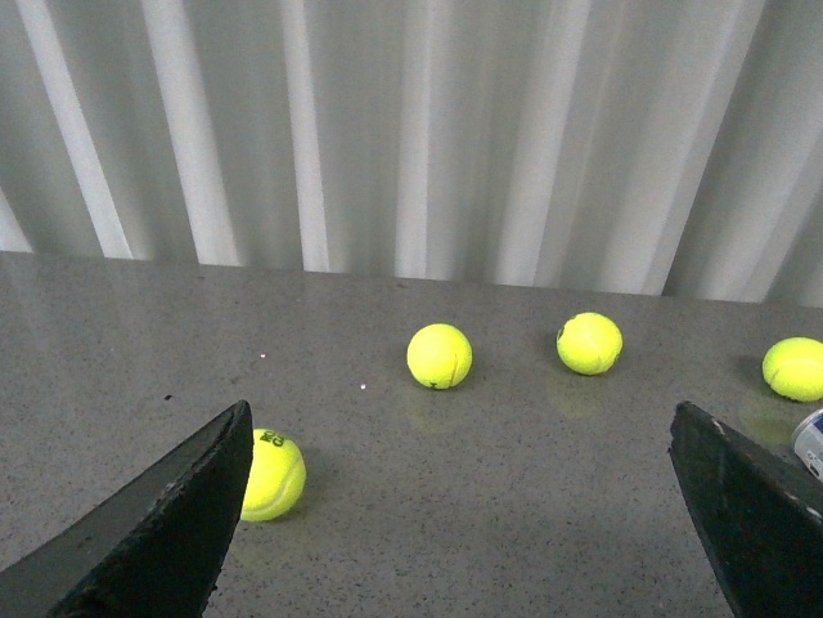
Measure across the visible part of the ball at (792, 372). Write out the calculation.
Real span ≈ 6.6 cm
Edges: (792, 337), (792, 399)
Apparent span = 399 - 337 = 62 px
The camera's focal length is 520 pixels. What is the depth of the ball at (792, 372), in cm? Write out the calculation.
Depth = focal length · real span / apparent span = 520 · 6.6 / 62 = 55.4 cm
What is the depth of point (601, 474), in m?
0.45
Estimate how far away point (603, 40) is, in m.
0.58
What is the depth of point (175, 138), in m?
0.65
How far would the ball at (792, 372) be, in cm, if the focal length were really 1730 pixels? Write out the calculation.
Depth = focal length · real span / apparent span = 1730 · 6.6 / 62 = 184.2 cm
